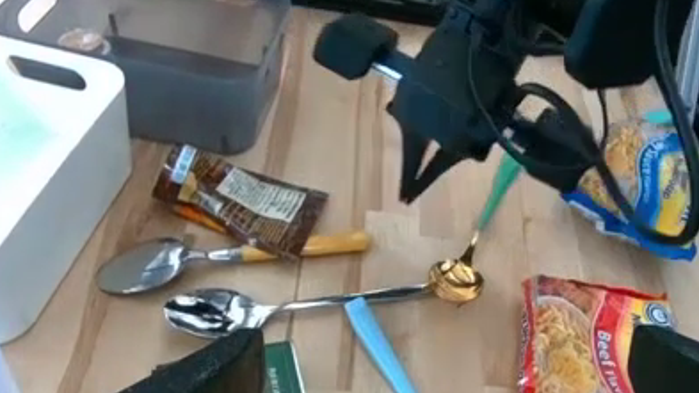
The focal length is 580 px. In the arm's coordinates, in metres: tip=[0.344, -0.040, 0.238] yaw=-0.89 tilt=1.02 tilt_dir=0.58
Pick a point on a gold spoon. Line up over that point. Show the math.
Gold spoon: at (454, 281)
Spot straight below the gripper: below the picture
Gap right in the picture ≈ 0.068 m
Gap up in the picture ≈ 0.186 m
Picture right, in the arm's axes = (cos(yaw), sin(yaw)) = (cos(-0.89), sin(-0.89)) = (0.629, -0.777)
Picture up, in the arm's axes = (-sin(yaw), cos(yaw)) = (0.777, 0.629)
Move = gap right * picture right + gap up * picture up = 0.068 * (0.629, -0.777) + 0.186 * (0.777, 0.629) = (0.187, 0.064) m
Target = tip + move = (0.344, -0.040) + (0.187, 0.064) = (0.531, 0.024) m
Distance to move = sqrt(0.187^2 + 0.064^2) = 0.198 m
Lined up already (within 0.02 m)? 0.198 >= 0.02, so no
